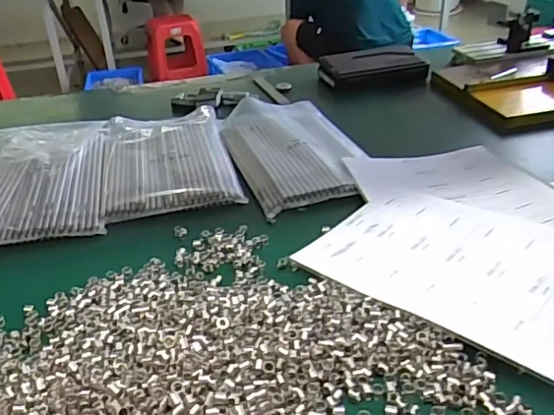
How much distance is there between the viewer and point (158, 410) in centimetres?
42.3

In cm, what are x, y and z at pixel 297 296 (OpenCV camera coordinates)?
(2.0, 8.6, 53.7)

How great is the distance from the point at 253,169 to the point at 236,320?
0.327 m

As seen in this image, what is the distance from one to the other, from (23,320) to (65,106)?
684 millimetres

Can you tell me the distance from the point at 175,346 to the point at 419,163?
1.543 feet

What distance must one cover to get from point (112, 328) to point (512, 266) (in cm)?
39.6

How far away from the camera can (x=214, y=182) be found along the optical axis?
0.764 metres

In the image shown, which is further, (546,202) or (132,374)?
(546,202)

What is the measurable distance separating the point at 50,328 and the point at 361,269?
315 mm

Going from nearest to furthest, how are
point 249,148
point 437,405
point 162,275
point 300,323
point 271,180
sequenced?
point 437,405, point 300,323, point 162,275, point 271,180, point 249,148

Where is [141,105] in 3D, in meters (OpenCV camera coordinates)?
(-0.273, -0.204, 1.102)

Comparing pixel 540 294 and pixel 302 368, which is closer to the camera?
pixel 302 368

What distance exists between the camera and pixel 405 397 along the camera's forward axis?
0.442m

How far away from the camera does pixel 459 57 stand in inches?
47.92

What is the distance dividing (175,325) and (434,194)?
1.255 ft

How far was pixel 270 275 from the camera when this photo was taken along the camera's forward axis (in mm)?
588

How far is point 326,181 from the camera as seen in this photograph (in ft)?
2.429

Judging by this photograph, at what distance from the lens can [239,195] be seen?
0.738 meters

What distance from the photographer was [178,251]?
633mm

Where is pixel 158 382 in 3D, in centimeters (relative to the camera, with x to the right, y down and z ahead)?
(-9.4, 13.9, 43.8)

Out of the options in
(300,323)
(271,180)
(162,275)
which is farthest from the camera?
(271,180)

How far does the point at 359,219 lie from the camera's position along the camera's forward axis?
0.666 meters
